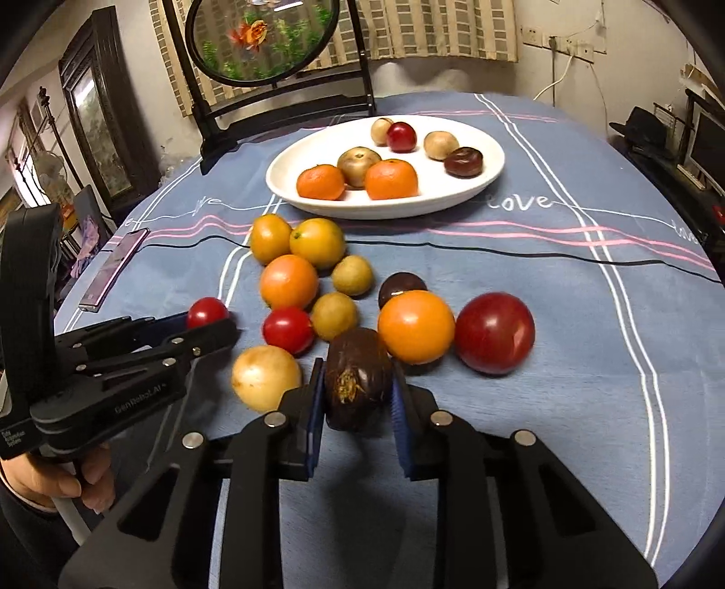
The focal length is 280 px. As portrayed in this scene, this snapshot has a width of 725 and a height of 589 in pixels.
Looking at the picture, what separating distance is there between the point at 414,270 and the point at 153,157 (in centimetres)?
173.4

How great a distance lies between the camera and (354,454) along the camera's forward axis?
0.390ft

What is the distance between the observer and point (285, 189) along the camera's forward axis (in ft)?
0.868

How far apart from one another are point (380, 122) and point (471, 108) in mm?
227

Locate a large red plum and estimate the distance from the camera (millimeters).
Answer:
[495,333], 113 millimeters

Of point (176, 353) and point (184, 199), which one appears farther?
point (184, 199)

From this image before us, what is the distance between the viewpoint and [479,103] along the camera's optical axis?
407mm

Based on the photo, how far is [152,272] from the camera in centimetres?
25.8

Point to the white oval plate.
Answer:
(290,181)

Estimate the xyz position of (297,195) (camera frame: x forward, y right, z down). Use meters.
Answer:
(0.263, -0.062, -0.101)

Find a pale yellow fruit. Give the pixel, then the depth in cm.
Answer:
(265,376), 12.3 cm

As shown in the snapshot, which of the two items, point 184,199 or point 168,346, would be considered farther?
point 184,199

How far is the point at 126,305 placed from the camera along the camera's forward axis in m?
0.233

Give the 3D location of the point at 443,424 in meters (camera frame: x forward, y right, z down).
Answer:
(0.073, 0.025, 0.038)

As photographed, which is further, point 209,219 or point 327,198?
point 209,219

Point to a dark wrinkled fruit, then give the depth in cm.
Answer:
[358, 378], 10.1 cm

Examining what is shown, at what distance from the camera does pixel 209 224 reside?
0.866 feet

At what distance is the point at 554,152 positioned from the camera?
0.848 ft

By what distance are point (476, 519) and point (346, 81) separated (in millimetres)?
1218

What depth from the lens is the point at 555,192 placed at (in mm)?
211

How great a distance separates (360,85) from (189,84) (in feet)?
2.435
